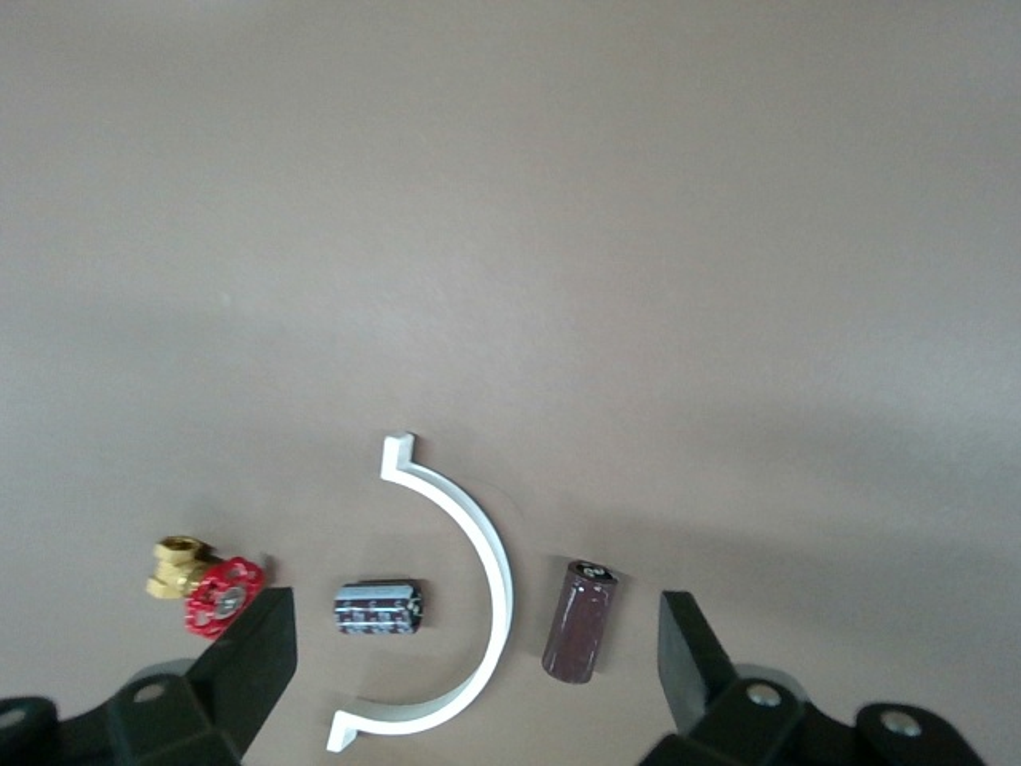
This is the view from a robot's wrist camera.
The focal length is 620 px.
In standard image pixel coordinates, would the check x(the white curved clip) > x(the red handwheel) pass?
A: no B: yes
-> B
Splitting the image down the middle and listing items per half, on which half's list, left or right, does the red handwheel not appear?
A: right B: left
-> A
